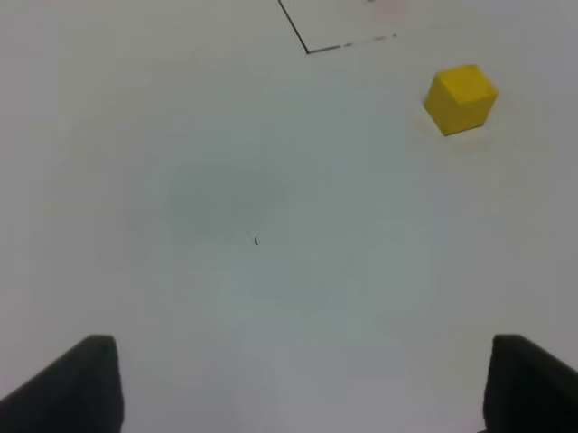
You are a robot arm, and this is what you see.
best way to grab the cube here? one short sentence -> Turn the gripper to line up with two opposite side faces, then close gently around them.
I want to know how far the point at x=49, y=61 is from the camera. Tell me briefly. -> The point at x=49, y=61 sits about 51.0cm away.
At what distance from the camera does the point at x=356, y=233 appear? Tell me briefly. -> Depth: 41.8cm.
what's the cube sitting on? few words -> a plain pale grey surface
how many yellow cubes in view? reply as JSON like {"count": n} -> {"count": 1}
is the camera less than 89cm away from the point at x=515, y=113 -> Yes.
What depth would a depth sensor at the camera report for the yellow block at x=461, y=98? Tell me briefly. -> I'd say 44.8cm.
